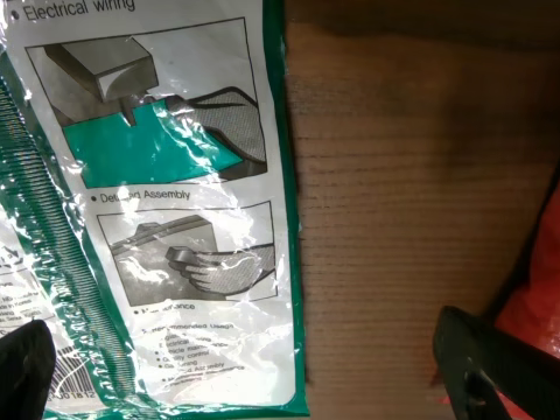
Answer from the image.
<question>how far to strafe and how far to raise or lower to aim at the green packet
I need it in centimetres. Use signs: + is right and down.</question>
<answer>(-4.3, -2.7)</answer>
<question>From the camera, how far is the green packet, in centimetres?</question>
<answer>10.7</answer>
